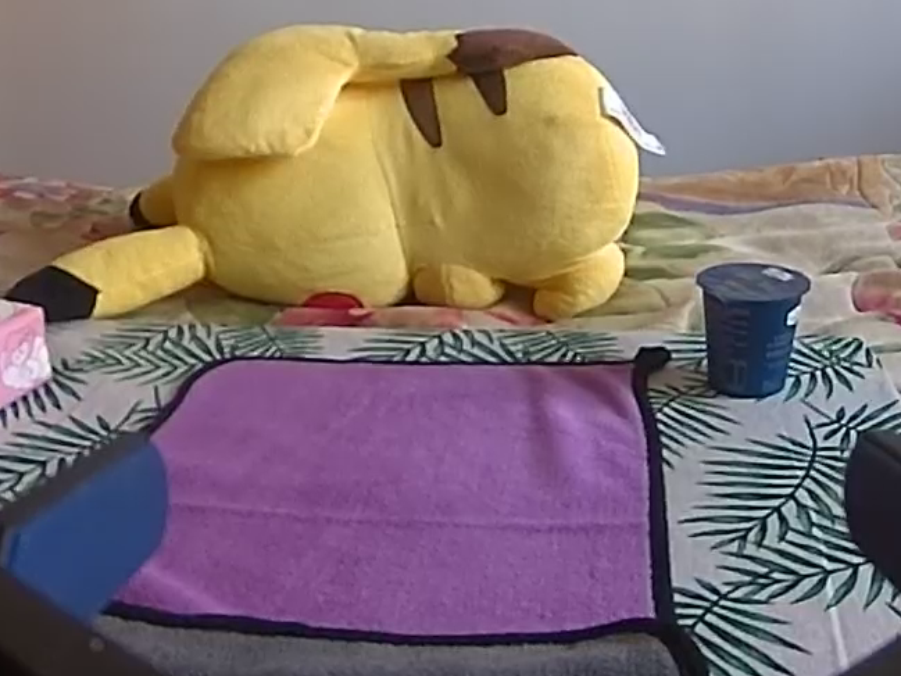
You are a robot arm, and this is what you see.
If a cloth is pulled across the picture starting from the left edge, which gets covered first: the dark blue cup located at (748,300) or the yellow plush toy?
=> The yellow plush toy
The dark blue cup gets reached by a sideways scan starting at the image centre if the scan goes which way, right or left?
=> Right
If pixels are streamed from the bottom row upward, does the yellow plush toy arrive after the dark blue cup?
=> Yes
